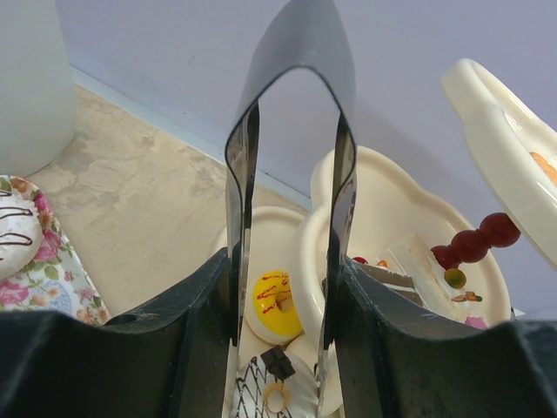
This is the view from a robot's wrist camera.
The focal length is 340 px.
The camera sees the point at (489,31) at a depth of 0.29 m.
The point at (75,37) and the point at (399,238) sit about 0.38 m from each other.
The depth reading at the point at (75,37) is 0.36 m.
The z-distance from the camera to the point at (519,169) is 0.13 m.
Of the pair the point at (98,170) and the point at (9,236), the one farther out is the point at (98,170).
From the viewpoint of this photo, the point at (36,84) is 0.24 m away.
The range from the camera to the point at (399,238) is 0.29 m.
